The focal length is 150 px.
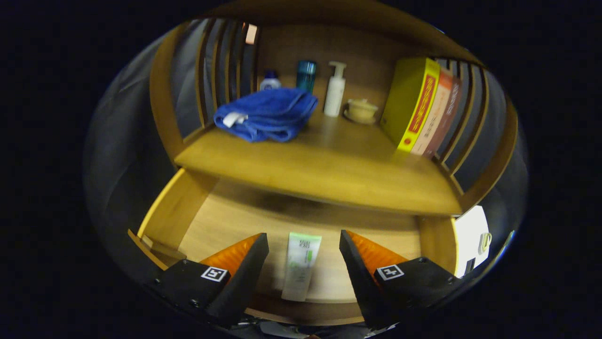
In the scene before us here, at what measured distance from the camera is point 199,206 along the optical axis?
26.9cm

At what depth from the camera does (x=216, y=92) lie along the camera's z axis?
265mm

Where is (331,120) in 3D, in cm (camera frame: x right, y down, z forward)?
(7.5, -17.8, 40.7)

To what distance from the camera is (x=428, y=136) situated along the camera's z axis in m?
0.273

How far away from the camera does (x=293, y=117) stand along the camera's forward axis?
0.265 meters

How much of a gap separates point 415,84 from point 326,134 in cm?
26.4

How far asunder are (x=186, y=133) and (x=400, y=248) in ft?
4.153

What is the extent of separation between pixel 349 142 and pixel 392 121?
17.8 centimetres

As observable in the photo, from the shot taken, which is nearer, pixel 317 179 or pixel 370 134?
pixel 317 179

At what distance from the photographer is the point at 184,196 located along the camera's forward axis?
0.225 m

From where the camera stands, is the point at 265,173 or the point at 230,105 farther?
the point at 230,105

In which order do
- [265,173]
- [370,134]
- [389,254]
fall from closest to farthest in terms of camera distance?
1. [389,254]
2. [265,173]
3. [370,134]

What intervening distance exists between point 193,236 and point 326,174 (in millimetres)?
292

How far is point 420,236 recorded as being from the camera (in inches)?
9.84

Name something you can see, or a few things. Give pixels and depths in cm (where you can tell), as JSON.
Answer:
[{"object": "table", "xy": [325, 169], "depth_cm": 22.9}, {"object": "cabinet", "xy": [329, 13]}, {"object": "folded blue towel", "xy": [265, 112], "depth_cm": 25.2}, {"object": "pump bottle", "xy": [335, 90], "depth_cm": 38.1}, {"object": "small lidded cup", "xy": [361, 110], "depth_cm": 37.2}, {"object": "single white-and-green tube", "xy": [301, 265]}]

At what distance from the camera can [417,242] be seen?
0.800 feet

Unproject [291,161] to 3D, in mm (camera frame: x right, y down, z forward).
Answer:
(-21, -26, 237)

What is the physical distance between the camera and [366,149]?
0.297 m
